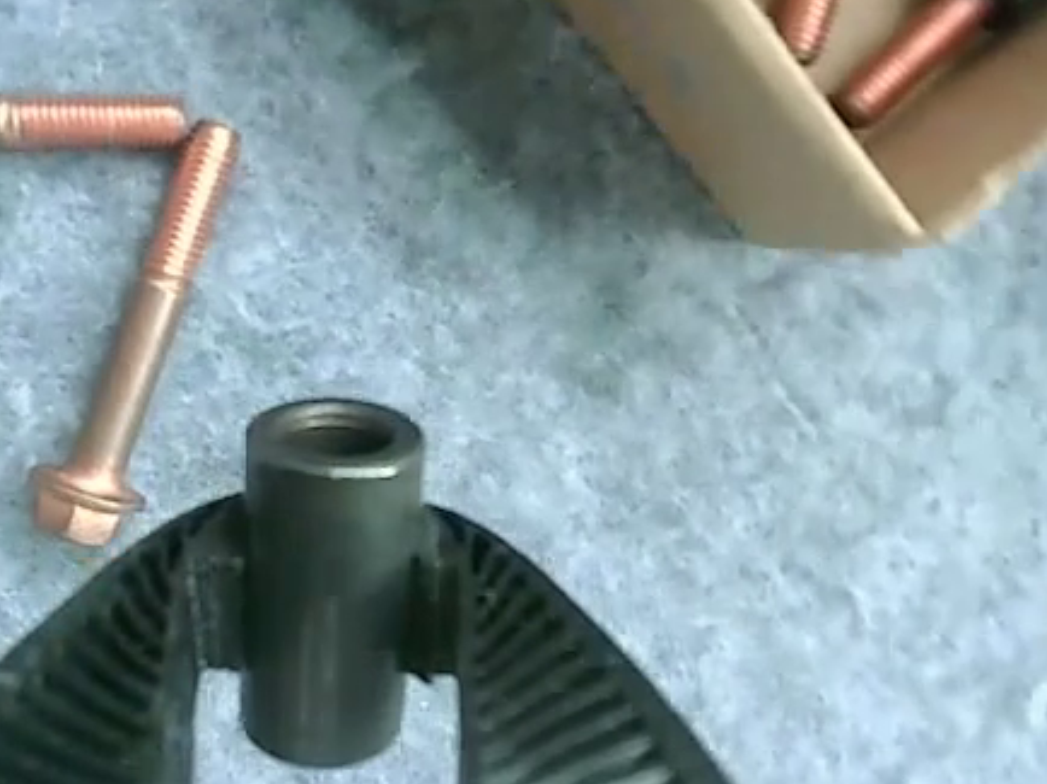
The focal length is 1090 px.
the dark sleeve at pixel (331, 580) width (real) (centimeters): 1.9
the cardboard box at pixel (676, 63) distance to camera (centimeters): 17.4
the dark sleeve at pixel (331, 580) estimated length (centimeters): 3.8
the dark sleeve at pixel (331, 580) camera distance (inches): 4.1
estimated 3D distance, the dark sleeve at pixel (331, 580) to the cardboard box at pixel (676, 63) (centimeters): 10.9
